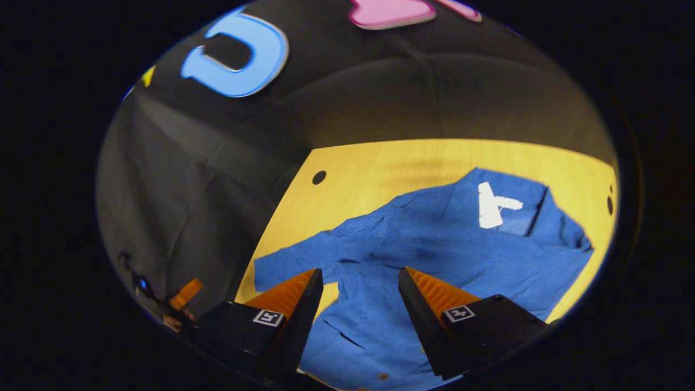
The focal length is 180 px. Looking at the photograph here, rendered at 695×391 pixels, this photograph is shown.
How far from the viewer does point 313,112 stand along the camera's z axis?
390mm

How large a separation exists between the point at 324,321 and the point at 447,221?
311mm

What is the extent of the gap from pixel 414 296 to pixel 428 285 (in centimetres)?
1.7

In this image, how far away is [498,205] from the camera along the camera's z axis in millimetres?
210

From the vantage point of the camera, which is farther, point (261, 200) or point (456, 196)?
point (261, 200)

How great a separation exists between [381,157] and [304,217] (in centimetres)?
27.2

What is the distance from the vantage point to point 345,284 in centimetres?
29.6

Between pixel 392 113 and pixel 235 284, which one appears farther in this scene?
pixel 235 284

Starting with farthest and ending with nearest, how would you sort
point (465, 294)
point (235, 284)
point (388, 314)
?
point (235, 284) → point (388, 314) → point (465, 294)

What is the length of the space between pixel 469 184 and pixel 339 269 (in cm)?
30.9

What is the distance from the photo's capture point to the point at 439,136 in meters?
0.350

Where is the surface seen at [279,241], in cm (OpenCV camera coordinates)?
(-19.9, 15.1, 47.4)

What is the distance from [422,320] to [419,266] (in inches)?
7.80

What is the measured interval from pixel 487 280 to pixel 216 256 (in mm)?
1052

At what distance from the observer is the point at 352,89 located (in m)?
0.283

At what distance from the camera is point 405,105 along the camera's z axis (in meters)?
0.291

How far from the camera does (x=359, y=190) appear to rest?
412 mm

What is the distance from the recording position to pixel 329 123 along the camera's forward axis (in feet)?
1.413

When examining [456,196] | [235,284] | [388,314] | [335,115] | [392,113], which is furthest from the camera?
[235,284]

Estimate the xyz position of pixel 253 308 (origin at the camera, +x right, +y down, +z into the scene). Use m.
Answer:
(-0.049, 0.066, 0.064)

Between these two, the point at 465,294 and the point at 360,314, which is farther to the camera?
the point at 360,314

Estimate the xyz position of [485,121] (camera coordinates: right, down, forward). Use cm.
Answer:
(26.7, -16.5, 23.6)

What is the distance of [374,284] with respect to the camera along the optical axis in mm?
265
